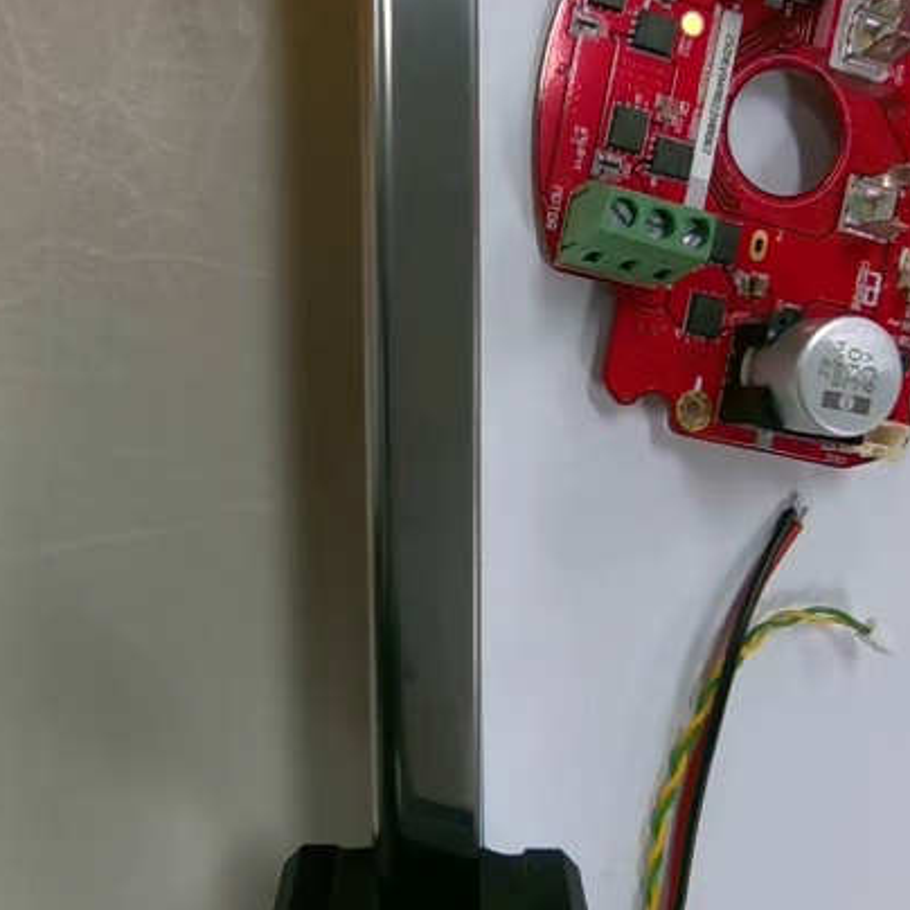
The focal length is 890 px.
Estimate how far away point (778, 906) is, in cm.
15.8
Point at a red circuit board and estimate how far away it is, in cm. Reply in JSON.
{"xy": [803, 251], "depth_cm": 13.9}
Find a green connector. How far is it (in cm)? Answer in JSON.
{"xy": [602, 230], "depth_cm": 11.4}
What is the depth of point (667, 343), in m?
0.131
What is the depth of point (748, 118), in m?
0.136
